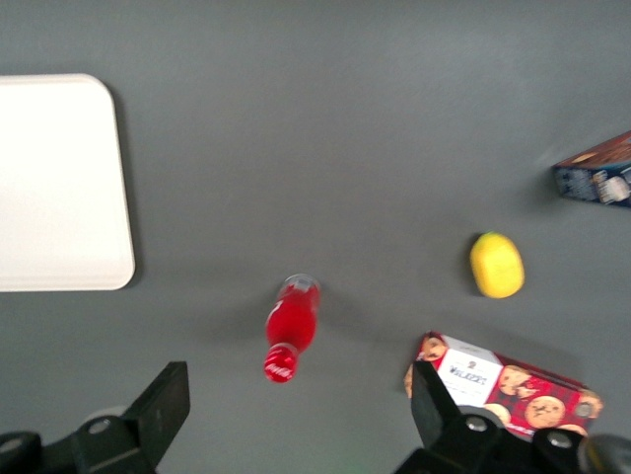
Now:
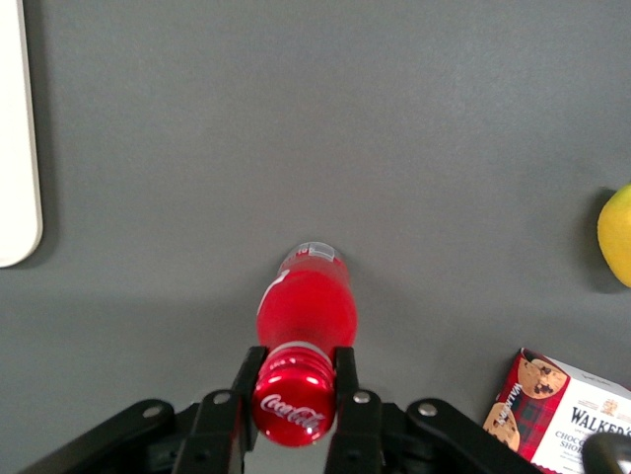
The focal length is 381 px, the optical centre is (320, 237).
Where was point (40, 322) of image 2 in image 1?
[137, 319]
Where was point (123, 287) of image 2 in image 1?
[184, 298]
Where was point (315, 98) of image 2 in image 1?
[293, 185]
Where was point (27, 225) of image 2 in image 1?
[127, 264]
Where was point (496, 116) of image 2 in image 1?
[406, 191]
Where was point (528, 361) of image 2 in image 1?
[429, 338]
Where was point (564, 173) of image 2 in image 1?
[450, 224]
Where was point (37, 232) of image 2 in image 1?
[134, 268]
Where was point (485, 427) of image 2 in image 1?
[406, 377]
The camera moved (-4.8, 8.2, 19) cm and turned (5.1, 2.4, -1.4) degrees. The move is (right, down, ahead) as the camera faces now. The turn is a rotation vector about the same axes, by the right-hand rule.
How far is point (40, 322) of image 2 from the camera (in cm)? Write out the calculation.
Same point in image 1: (137, 319)
Lens distortion: small
With the camera's turn undone = (137, 319) rotated by (-5.1, -2.4, 1.4) degrees = (110, 353)
Parallax in x = 110 − 40 = 70 px
Pixels from centre = 110 − 320 = -210 px
Depth = (focal length × move right − pixels from centre × move ahead) / parallax = (381 × (-4.8) − (-210) × 19) / 70 = (-1828.8 − (-3990)) / 70 = 2161.2 / 70 = 30.9 cm
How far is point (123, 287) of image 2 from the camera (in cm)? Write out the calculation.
Same point in image 1: (184, 298)
Lens distortion: small
With the camera's turn undone = (184, 298) rotated by (-5.1, -2.4, 1.4) degrees = (161, 331)
Parallax in y = 331 − 287 = 44 px
Pixels from centre = 331 − 237 = 94 px
Depth = (focal length × move down − pixels from centre × move ahead) / parallax = (381 × 8.2 − 94 × 19) / 44 = (3124.2 − 1786) / 44 = 1338.2 / 44 = 30.4 cm
